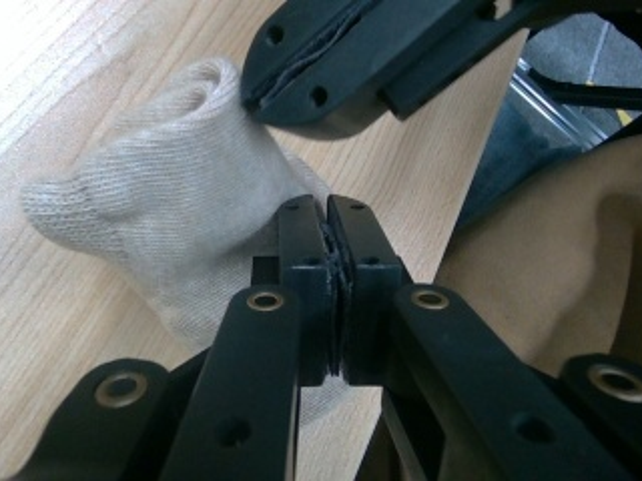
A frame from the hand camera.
Query: Please report the distance between the lens and the point at <626, 243>. Answer in a sentence.
Result: I'd estimate 19.7 cm.
Query: For the point at <23, 361> and the point at <143, 441>, which is farther from the camera? Answer in a sentence.
Result: The point at <23, 361> is the farther one.
Query: Is the point at <11, 437> in excess of 4 cm from the lens?
Result: Yes.
Query: What's the z-distance of the point at <95, 313> from the camera? Tell me briefly.
Result: Close to 10.9 cm.
